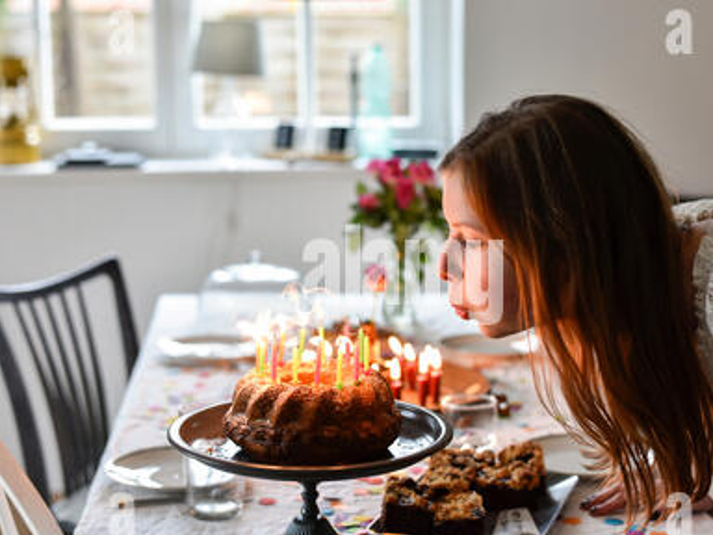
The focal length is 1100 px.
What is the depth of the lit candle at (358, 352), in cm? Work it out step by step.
Endpoints: (359, 329), (357, 380)
Real span ≈ 5.4 cm
Apparent span = √((359 − 357)² + (380 − 329)²) = 51 px
Depth = focal length × real span / apparent span = 1100 × 5.4 / 51 = 116.5 cm
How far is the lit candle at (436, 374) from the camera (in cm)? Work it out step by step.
Endpoints: (435, 347), (435, 408)
Real span ≈ 9.6 cm
Apparent span = 408 − 347 = 61 px
Depth = focal length × real span / apparent span = 1100 × 9.6 / 61 = 173.1 cm
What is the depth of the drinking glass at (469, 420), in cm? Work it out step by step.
Endpoints: (442, 412), (498, 412)
Real span ≈ 8.7 cm
Apparent span = 498 − 442 = 56 px
Depth = focal length × real span / apparent span = 1100 × 8.7 / 56 = 170.9 cm
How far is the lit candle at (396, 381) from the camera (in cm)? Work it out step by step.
Endpoints: (395, 357), (397, 399)
Real span ≈ 6.3 cm
Apparent span = √((397 − 395)² + (399 − 357)²) = 42 px
Depth = focal length × real span / apparent span = 1100 × 6.3 / 42 = 165.0 cm
